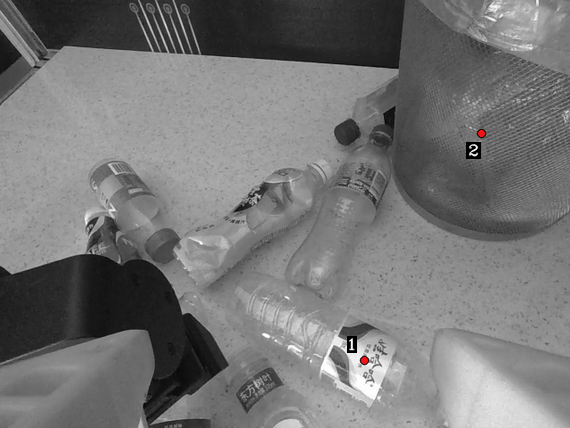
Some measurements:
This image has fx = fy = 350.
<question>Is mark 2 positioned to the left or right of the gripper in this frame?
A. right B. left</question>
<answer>A</answer>
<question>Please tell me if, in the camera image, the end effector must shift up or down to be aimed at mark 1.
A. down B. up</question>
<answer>A</answer>
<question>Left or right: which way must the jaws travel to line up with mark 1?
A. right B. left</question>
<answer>A</answer>
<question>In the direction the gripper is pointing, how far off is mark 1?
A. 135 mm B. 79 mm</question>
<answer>A</answer>
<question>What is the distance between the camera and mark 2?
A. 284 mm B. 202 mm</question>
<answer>A</answer>
